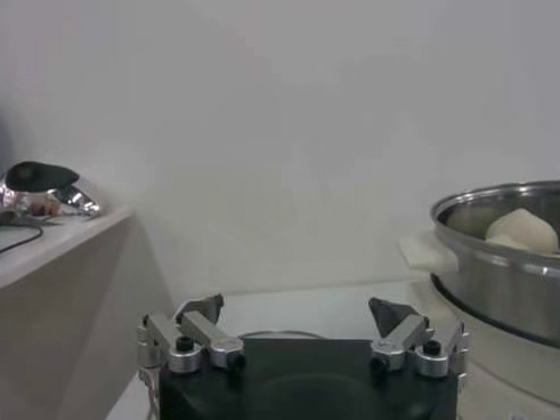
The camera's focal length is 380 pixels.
<question>Need depth of pixel (372, 324) from the camera. (Unit: centimetres)</question>
<answer>Close to 60.8 cm.</answer>
<question>How far back from the lens is pixel (143, 83) (centimetres)?</question>
<answer>69.5 cm or so.</answer>
<question>Give the depth of pixel (186, 249) relative to the camera. (Unit: centimetres)</question>
<answer>Roughly 76.9 cm.</answer>
<question>From where this photo was taken, how far away is pixel (205, 144) (centimetres)?</question>
<answer>Approximately 71.3 cm.</answer>
<question>Given pixel (545, 282) and pixel (165, 48), return the one farther from the camera.</question>
<answer>I think pixel (165, 48).</answer>
<question>i need the depth for pixel (464, 297)
(Unit: centimetres)</question>
<answer>That's 33.8 cm.</answer>
<question>What's the distance between pixel (372, 324) and pixel (165, 48) (centimetres)?</question>
<answer>That's roughly 59.9 cm.</answer>
